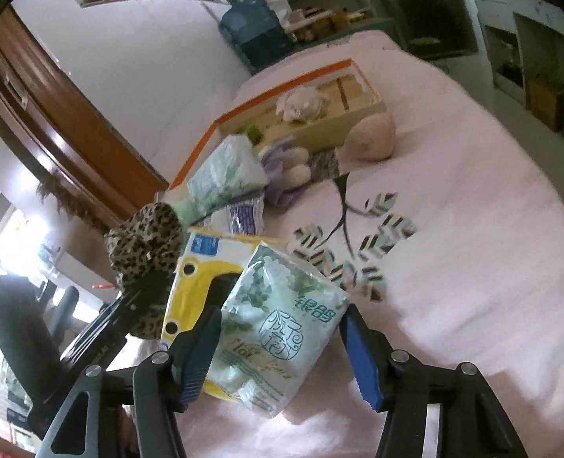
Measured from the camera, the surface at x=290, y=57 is 26 in away.
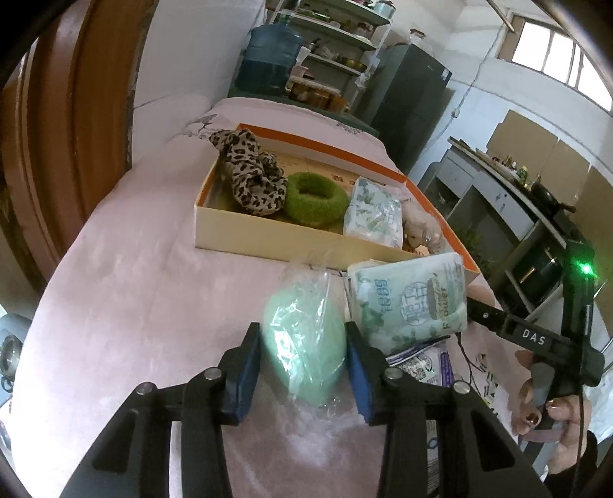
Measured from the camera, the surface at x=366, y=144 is 24 in away.
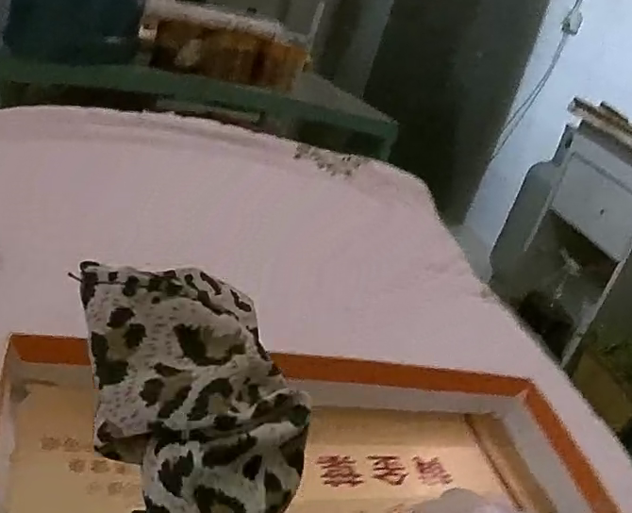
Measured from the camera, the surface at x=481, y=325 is 19 in away.
